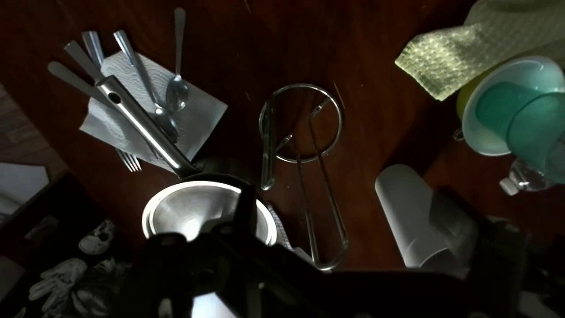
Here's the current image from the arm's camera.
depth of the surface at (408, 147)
approx. 20.8 inches
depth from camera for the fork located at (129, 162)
approx. 19.9 inches
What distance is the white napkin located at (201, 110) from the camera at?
approx. 18.6 inches
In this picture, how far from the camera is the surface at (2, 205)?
approx. 56.2 inches
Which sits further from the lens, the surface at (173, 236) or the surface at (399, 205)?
the surface at (399, 205)
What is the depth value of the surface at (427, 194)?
approx. 17.7 inches
